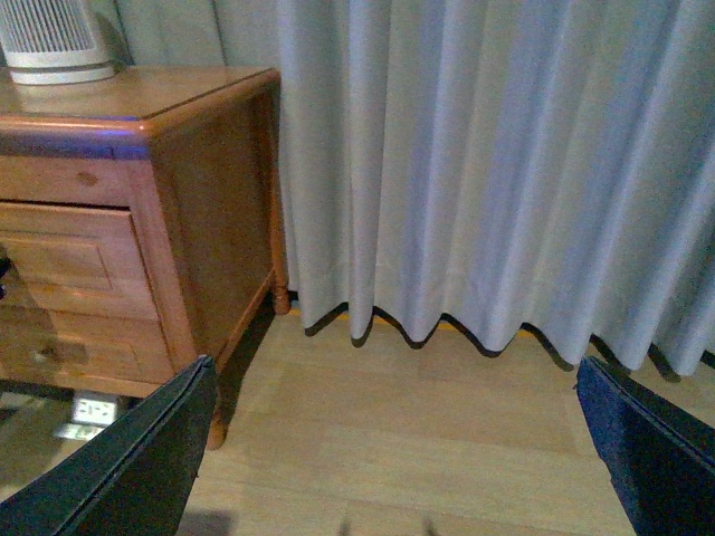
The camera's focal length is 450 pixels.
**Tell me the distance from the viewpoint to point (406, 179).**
30.3 inches

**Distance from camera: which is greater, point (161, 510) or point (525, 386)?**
Point (525, 386)

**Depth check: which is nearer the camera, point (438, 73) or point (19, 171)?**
Point (19, 171)

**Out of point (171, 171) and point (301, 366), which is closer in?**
Point (171, 171)

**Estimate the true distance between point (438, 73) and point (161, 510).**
27.1 inches

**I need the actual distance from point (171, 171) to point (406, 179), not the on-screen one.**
16.3 inches

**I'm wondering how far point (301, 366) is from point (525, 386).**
17.0 inches

